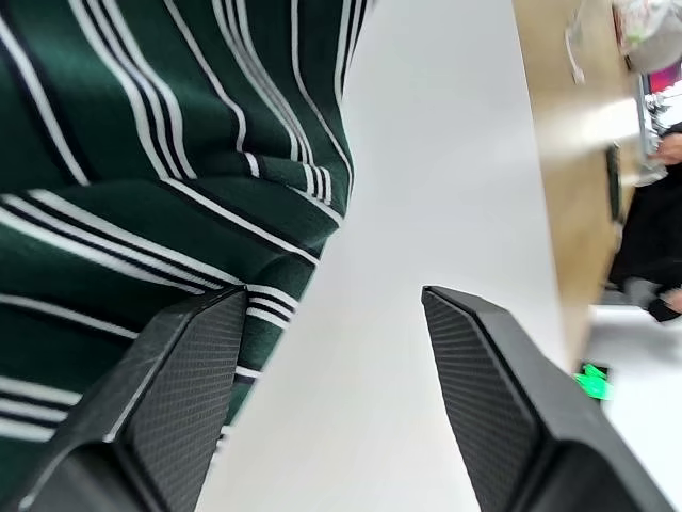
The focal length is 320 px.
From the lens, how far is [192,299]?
0.081 metres

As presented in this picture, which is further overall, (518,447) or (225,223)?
(225,223)

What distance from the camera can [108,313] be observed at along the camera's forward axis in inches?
2.96

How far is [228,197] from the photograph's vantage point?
3.51 inches

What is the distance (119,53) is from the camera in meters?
0.068

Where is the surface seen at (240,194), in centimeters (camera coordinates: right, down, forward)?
(-2.8, -2.3, 9.2)

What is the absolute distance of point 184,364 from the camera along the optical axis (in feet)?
0.216

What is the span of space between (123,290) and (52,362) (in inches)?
0.78

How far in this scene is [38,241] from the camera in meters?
0.065

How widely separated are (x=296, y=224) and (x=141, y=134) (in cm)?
4.6

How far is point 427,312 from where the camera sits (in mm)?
100

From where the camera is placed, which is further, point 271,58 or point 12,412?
point 271,58

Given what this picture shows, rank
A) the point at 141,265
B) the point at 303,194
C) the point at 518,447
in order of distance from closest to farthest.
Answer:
the point at 518,447
the point at 141,265
the point at 303,194

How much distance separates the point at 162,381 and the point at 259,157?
0.066 m

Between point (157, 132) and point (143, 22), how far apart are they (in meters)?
0.023

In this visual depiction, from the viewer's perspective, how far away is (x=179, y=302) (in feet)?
0.273

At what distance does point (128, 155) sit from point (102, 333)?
4.2 centimetres

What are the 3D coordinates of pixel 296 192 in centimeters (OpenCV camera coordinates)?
(-1.4, -2.7, 10.4)

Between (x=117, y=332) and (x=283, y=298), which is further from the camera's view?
(x=283, y=298)

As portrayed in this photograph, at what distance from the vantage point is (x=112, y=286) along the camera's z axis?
2.98 inches

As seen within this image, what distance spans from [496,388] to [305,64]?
112 millimetres

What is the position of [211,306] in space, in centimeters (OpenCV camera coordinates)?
(-3.1, 0.8, 7.9)

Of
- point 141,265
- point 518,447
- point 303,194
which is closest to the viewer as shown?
point 518,447
